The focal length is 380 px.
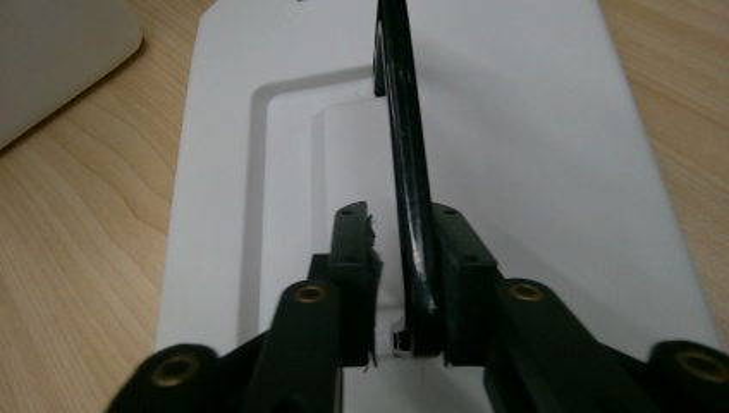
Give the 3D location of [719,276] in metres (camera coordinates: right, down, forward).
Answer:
(0.124, 0.024, 0.130)

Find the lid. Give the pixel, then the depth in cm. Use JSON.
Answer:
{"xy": [535, 129], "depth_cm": 14.9}

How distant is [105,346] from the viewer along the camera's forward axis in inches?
6.27

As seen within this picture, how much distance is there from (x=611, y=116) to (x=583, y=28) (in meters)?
0.044

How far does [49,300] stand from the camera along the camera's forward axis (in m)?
0.173

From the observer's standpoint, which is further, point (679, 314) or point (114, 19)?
point (114, 19)

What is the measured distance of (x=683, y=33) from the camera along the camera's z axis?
164 mm

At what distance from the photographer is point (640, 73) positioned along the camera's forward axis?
0.531 feet

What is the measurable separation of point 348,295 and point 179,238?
9.9 cm

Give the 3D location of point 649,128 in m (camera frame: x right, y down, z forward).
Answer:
(0.118, -0.032, 0.153)

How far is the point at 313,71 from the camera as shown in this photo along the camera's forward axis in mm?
159

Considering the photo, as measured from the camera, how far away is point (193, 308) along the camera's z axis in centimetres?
13.5

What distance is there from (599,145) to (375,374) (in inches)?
4.64

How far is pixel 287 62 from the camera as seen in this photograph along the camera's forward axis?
162 mm

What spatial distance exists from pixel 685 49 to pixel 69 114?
0.312 meters

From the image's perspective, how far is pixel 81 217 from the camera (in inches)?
7.29

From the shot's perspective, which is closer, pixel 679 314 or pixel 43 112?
pixel 679 314

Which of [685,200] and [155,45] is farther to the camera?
[155,45]
